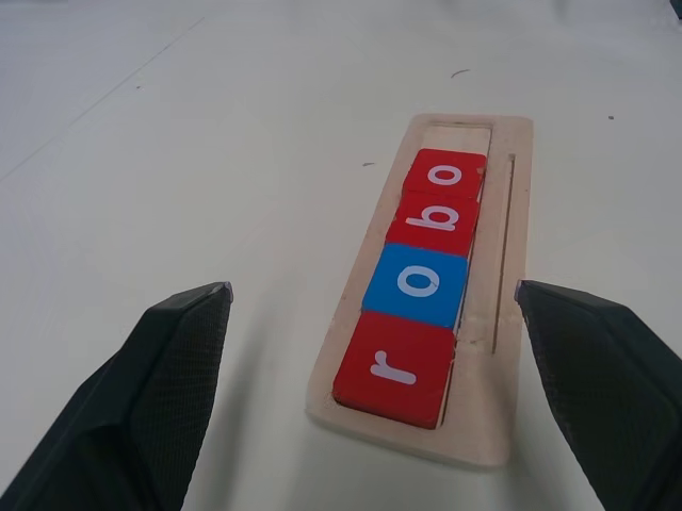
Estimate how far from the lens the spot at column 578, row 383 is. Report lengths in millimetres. 78
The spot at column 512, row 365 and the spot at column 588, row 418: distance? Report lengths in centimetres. 4.4
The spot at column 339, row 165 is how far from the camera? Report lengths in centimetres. 20.6
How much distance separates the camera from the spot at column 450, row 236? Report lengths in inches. 5.8
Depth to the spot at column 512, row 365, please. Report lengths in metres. 0.118
